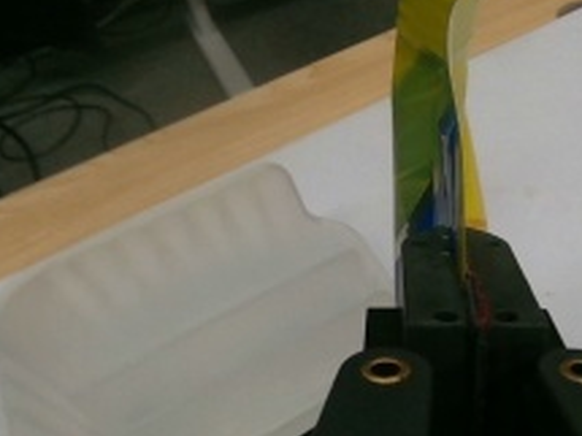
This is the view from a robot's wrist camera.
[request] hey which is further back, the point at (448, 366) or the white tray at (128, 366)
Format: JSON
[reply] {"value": "white tray at (128, 366)"}
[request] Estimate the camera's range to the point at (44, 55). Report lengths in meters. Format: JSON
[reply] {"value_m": 1.829}
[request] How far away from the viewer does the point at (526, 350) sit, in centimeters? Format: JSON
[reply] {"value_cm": 7.6}
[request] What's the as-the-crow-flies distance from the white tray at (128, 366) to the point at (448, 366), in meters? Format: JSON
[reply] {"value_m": 0.226}
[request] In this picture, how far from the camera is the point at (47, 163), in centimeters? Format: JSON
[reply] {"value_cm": 151.4}
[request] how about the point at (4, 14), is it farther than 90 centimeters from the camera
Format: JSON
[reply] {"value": true}
